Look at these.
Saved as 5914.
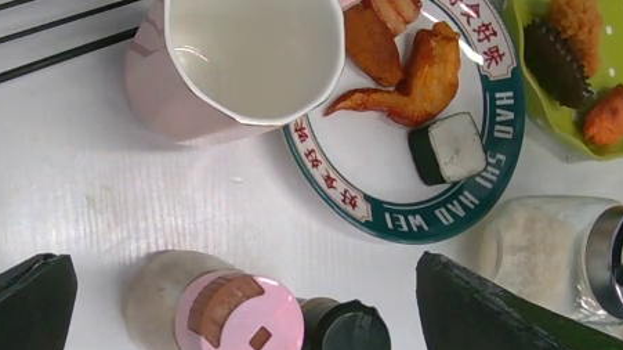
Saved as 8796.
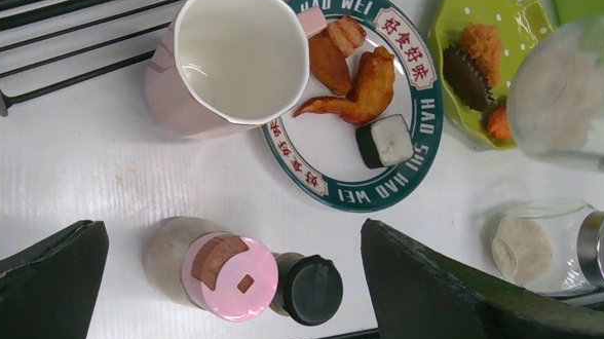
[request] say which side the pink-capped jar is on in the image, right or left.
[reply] left
